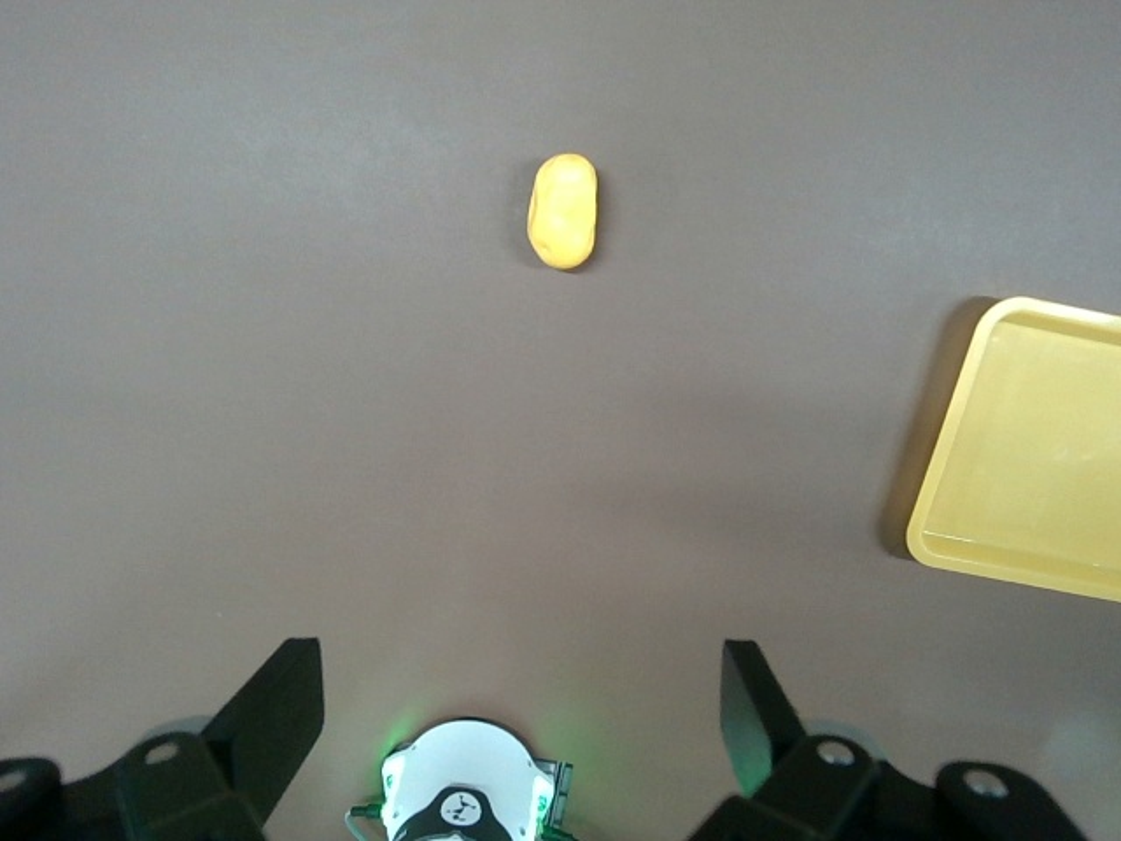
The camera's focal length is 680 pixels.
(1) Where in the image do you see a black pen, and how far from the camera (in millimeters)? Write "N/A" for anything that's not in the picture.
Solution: N/A
(2) How wide is the potato where the fingers would close on it? (Unit: millimeters)
Write "N/A" for anything that's not in the picture.
Solution: 60 mm
